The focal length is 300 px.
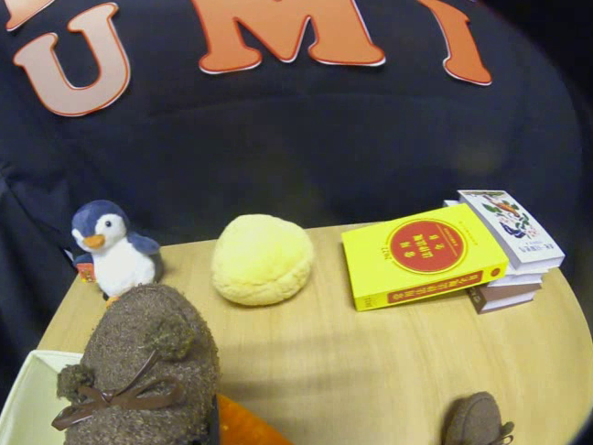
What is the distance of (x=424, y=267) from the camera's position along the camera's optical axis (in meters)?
0.44

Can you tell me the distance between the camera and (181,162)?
2.064 feet

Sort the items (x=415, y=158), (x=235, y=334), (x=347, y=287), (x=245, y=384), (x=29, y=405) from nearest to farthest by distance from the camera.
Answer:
(x=29, y=405) → (x=245, y=384) → (x=235, y=334) → (x=347, y=287) → (x=415, y=158)

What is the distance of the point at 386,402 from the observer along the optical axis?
1.040 ft

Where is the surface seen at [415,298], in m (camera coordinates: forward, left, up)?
(0.429, -0.192, -0.119)

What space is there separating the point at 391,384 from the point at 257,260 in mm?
278

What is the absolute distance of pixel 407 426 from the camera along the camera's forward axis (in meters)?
0.28

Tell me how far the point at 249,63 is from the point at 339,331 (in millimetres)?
552

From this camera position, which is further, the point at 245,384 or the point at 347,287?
the point at 347,287

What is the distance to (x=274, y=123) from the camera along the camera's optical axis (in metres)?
0.58

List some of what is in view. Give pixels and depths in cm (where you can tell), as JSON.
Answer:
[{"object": "shoe", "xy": [144, 374]}, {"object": "box", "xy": [20, 438], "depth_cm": 12.9}]

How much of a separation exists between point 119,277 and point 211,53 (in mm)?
518

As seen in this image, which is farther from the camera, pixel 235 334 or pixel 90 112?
pixel 90 112

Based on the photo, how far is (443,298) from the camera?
46.1 centimetres

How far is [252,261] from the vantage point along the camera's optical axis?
42.4 cm

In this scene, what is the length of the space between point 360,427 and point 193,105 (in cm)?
68.1

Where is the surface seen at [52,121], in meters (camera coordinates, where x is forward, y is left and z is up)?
(0.526, 0.554, 0.331)

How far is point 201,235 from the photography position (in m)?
0.74
